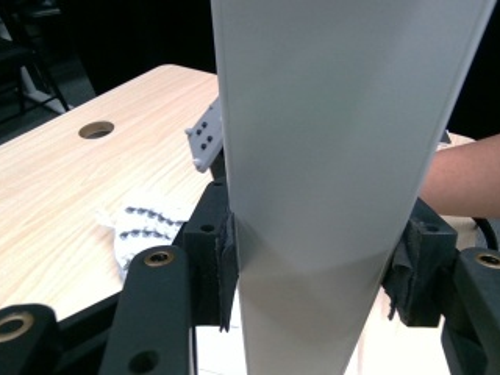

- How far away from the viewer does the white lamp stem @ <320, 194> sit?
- 7.4cm
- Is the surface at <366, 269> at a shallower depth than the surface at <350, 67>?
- no
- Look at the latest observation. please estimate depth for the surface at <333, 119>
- 6.3cm
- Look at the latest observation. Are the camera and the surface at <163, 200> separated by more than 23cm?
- yes
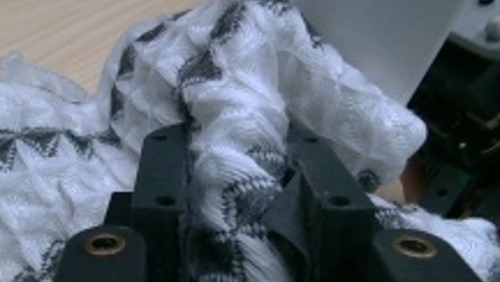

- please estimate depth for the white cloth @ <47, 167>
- 11.8cm
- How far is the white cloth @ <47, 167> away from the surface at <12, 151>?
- 1.0cm
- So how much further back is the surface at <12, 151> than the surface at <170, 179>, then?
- 3.6cm
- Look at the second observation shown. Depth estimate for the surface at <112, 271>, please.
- 6.3cm
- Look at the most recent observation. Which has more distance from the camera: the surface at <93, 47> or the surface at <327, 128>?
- the surface at <93, 47>
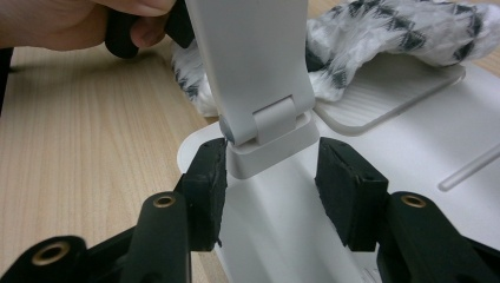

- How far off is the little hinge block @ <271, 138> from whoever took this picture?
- 10.8cm
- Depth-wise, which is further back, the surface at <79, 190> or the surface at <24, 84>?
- the surface at <24, 84>
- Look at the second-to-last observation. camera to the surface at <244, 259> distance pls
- 8.1cm
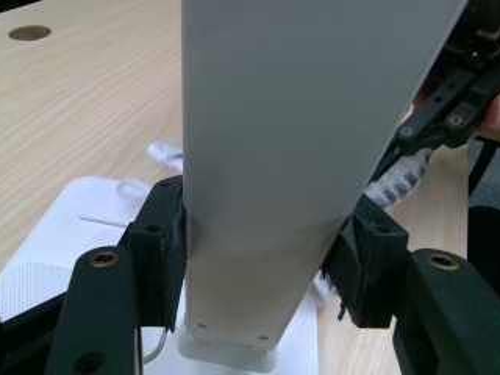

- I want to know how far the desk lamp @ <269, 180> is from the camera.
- 7.6cm
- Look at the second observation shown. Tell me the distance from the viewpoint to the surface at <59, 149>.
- 12.4cm
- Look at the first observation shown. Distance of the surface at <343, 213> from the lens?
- 7.7cm
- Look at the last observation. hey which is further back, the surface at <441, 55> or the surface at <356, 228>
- the surface at <441, 55>
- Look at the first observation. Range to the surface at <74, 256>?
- 34.2cm
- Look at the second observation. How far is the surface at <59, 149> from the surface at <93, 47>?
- 23.2cm
